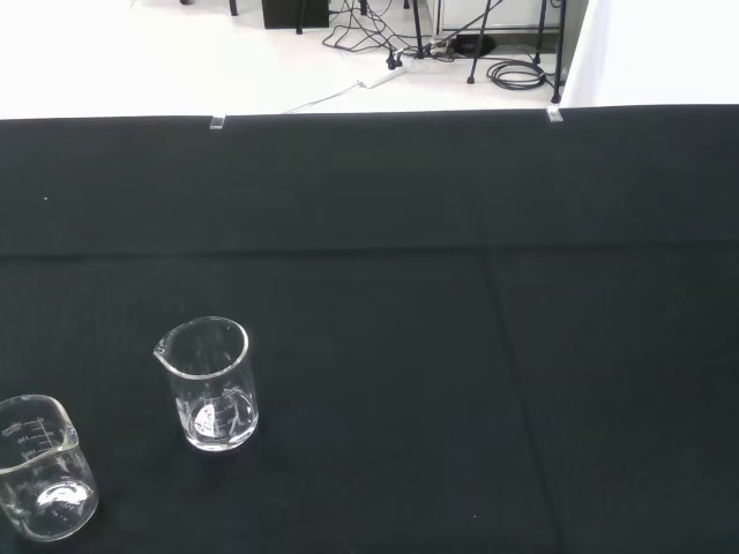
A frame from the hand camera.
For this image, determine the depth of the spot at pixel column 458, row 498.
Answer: That's 0.562 metres.
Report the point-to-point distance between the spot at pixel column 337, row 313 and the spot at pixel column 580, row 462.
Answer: approx 0.275 metres
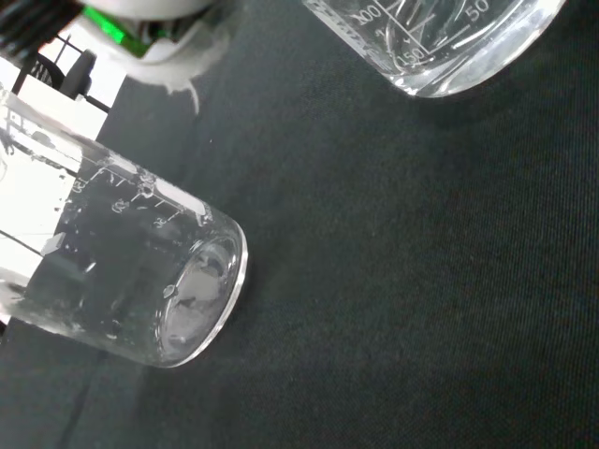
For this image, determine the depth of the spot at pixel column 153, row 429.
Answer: That's 0.202 metres.
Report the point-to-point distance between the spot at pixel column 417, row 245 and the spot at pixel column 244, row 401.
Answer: approx 0.070 metres
